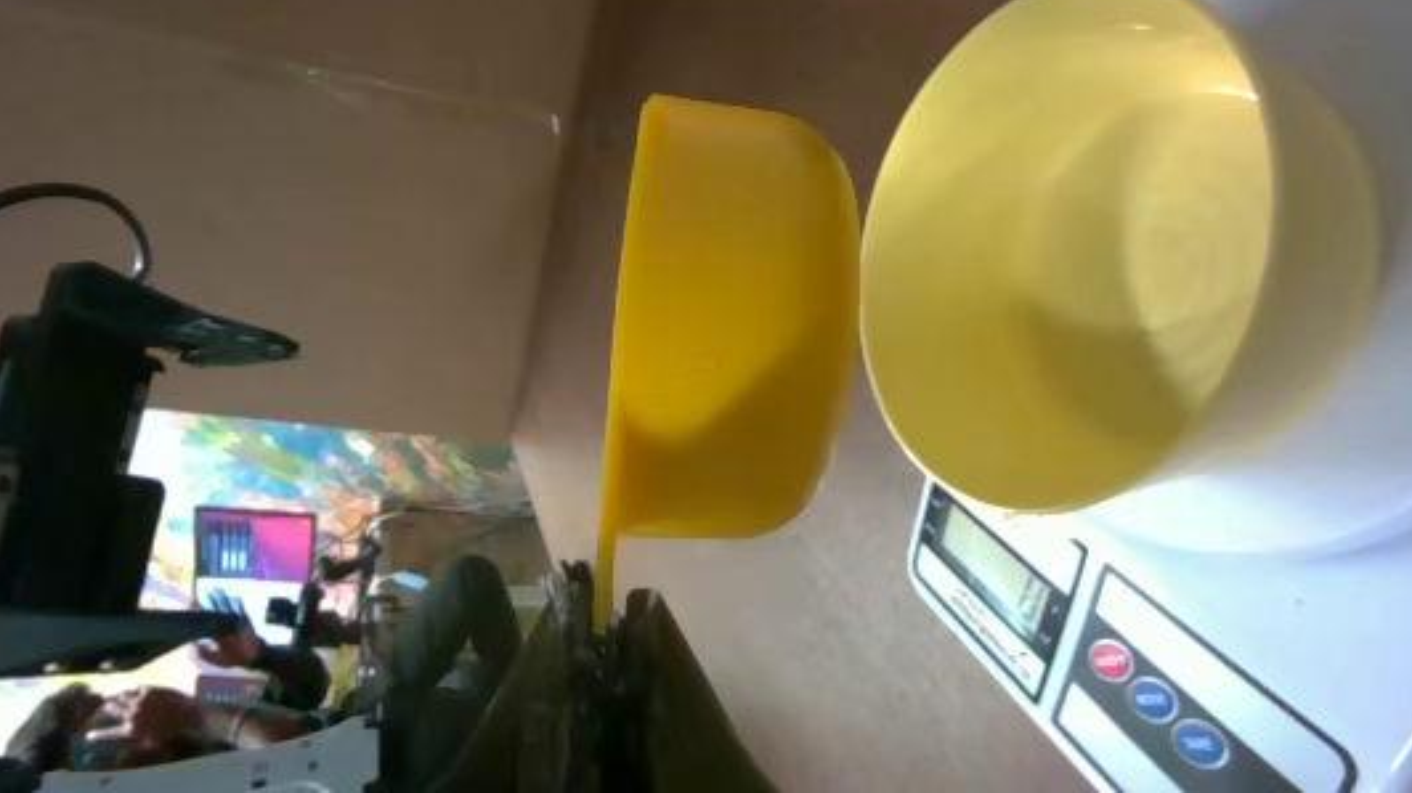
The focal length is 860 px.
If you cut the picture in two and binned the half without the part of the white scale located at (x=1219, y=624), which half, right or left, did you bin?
left
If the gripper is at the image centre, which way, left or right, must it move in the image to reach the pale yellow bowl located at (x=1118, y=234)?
right
